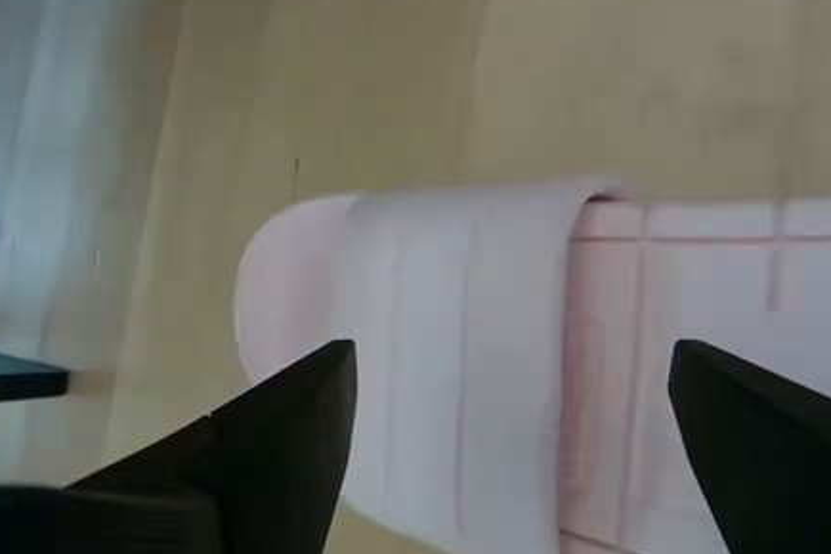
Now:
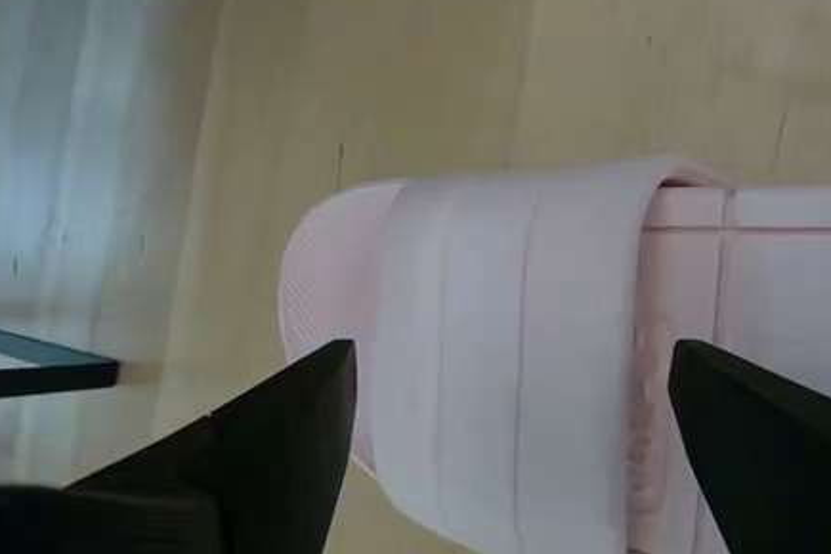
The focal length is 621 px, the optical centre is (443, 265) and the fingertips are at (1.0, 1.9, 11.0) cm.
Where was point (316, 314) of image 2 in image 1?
[272, 322]
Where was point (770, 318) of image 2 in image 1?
[682, 316]
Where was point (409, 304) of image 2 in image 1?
[361, 311]
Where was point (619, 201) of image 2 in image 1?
[550, 215]
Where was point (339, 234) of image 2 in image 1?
[294, 245]
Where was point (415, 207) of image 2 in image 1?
[366, 220]
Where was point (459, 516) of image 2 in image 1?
[407, 509]
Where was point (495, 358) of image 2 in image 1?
[440, 360]
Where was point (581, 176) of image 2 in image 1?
[518, 192]
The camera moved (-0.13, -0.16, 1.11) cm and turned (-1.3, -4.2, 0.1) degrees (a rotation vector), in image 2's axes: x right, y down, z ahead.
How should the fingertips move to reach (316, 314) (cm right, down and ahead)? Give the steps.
Same point in image 1: (272, 322)
Lens distortion: small
With the camera's turn undone = (272, 322) rotated by (1.3, 4.2, -0.1) degrees = (320, 307)
Disparity in y = 307 − 314 = -7 px, too small to triangulate
Depth ≈ 18.9 cm
Right of the camera = (x − centre x) × depth ÷ focal length = (316 − 443) × 18.9 ÷ 621 = -3.9 cm
Down from the camera = (y − centre y) × depth ÷ focal length = (314 − 265) × 18.9 ÷ 621 = 1.5 cm
Offset = (right, down, depth) − fingertips = (-3.9, 1.5, 18.9) − (1.0, 1.9, 11.0) = (-4.9, -0.4, 7.9) cm
Would the fingertips close on that exact spot? no
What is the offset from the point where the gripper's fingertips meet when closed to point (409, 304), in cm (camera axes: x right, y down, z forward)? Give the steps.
Same point in image 1: (361, 311)
Lens distortion: small
With the camera's turn undone = (361, 311) rotated by (1.3, 4.2, -0.1) degrees = (407, 297)
Disparity in y = 297 − 304 = -7 px, too small to triangulate
Depth ≈ 15.0 cm
Right of the camera = (x − centre x) × depth ÷ focal length = (409 − 443) × 15.0 ÷ 621 = -0.8 cm
Down from the camera = (y − centre y) × depth ÷ focal length = (304 − 265) × 15.0 ÷ 621 = 0.9 cm
Offset = (right, down, depth) − fingertips = (-0.8, 0.9, 15.0) − (1.0, 1.9, 11.0) = (-1.8, -1.0, 4.0) cm
Would the fingertips close on that exact spot? no
